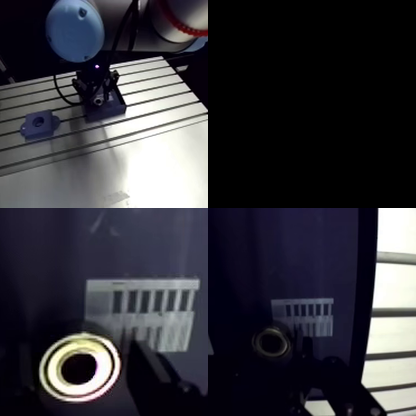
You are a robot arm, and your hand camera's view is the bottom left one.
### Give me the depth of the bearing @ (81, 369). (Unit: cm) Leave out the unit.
18.1

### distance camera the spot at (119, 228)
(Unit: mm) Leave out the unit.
165

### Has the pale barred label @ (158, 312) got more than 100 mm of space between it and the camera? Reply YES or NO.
YES.

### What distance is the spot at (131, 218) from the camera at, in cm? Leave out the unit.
16.4

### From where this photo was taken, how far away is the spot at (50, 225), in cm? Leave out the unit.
15.9

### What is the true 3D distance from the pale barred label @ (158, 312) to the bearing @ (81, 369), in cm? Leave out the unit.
4.1

